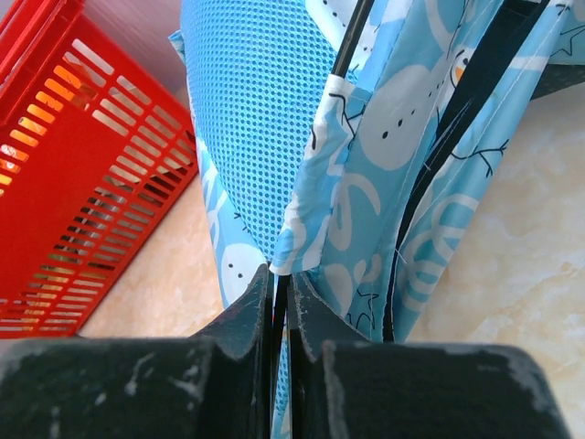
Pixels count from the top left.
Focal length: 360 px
Is it the surface at <194, 156> or the surface at <298, 295> that's closer to the camera?
=> the surface at <298, 295>
Is it the surface at <138, 171> or the surface at <331, 177> that's closer to the camera?
=> the surface at <331, 177>
Is it the surface at <268, 139> or the surface at <25, 118> that's closer to the camera?
=> the surface at <268, 139>
I want to know how far the surface at <37, 282> is from the camera.
=> 448 millimetres
Tell me the distance between the surface at <37, 282> and the surface at <331, 177>.
=> 477 millimetres
